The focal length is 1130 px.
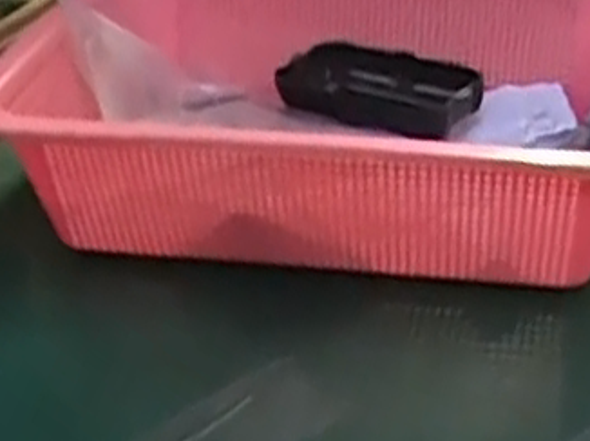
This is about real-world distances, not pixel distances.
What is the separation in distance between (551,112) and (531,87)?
3.5 centimetres

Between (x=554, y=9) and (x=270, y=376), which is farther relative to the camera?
(x=554, y=9)

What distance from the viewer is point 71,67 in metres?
0.54

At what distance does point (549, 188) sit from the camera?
0.43 m

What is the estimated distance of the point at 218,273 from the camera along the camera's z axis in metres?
0.51

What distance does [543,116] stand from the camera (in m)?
0.57

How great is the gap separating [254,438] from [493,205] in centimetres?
13.0

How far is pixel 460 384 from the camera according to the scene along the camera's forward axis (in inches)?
17.00

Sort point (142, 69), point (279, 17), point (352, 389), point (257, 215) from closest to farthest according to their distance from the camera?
1. point (352, 389)
2. point (257, 215)
3. point (142, 69)
4. point (279, 17)

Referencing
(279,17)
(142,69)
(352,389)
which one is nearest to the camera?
(352,389)

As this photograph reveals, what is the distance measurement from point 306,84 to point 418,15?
0.253ft

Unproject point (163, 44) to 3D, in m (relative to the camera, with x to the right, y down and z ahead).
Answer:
(-0.073, -0.098, 0.642)

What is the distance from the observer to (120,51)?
0.56 metres

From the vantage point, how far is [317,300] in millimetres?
482

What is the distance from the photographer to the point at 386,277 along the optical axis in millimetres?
491

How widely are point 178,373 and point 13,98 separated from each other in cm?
14.7

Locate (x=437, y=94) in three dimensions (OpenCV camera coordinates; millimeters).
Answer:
(72, -64, 573)

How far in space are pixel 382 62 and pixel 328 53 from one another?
3.7cm

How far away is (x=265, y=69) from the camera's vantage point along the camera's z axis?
645 millimetres

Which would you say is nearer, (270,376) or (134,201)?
(270,376)

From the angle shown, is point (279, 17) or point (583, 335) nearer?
point (583, 335)

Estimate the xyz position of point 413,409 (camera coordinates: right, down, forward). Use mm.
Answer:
(44, 71, 419)

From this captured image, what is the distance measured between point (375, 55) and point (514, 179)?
0.636 ft
